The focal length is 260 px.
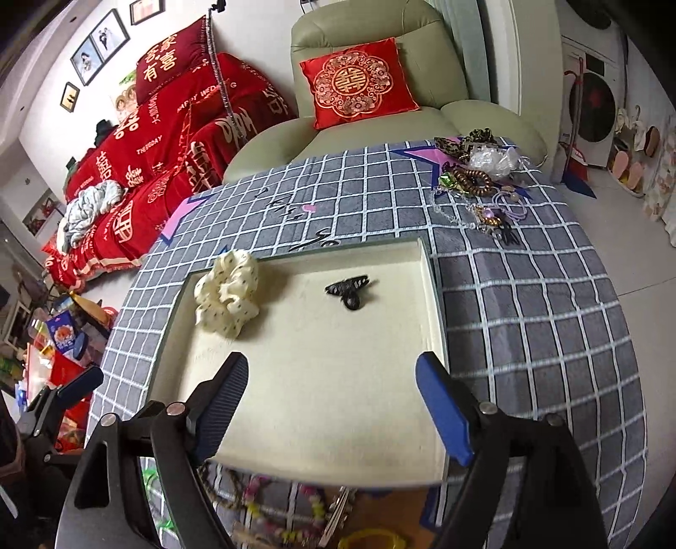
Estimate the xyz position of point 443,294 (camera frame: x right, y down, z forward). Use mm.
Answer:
(106, 6, 230)

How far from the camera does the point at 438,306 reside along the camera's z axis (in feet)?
0.62

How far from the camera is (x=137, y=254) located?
1.25m

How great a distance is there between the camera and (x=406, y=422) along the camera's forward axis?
0.17 m

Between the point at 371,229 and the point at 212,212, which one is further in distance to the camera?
the point at 212,212

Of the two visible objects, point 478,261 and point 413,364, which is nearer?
point 413,364

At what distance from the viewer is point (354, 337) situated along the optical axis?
228 mm

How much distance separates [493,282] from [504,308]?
0.03m

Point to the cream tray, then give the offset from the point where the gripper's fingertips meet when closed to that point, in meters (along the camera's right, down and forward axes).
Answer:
(431, 287), offset (0.083, -0.037, 0.077)

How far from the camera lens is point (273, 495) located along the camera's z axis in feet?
0.54

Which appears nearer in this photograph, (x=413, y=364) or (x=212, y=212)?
(x=413, y=364)

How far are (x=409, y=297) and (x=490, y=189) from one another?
0.20 meters

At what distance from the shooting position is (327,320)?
0.25m

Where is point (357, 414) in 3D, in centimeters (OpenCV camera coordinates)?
(2.1, 10.0, 18.9)

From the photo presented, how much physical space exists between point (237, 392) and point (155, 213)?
131.6cm

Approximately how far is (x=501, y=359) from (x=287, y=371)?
189 millimetres

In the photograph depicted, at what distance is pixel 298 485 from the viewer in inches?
6.53

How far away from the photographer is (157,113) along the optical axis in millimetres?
1110
